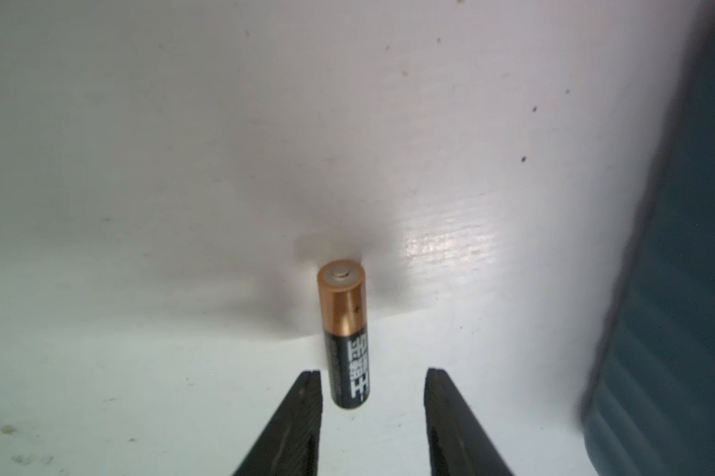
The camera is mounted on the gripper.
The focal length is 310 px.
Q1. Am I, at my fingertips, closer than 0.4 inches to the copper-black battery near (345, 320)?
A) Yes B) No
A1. B) No

